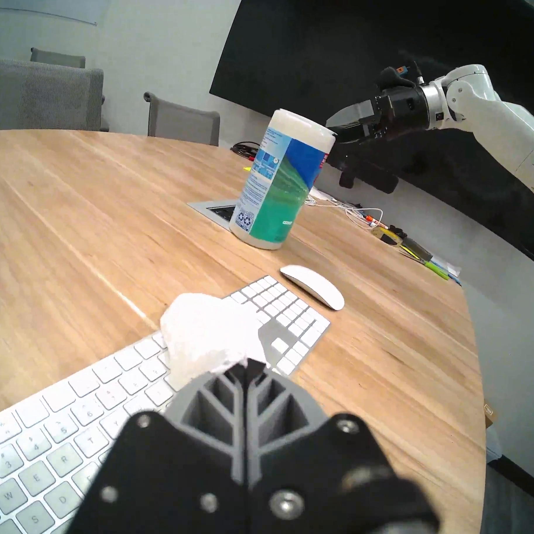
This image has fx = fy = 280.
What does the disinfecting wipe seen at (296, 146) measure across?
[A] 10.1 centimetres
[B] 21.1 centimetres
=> [A]
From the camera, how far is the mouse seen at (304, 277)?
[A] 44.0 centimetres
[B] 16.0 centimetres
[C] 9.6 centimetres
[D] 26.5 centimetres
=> [A]
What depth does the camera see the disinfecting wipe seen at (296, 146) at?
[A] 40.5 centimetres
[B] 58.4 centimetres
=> [A]
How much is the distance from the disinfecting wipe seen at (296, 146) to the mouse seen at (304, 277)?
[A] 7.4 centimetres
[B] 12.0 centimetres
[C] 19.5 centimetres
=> [C]
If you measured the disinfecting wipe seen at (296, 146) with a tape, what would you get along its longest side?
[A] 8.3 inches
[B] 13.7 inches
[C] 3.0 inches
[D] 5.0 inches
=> [A]
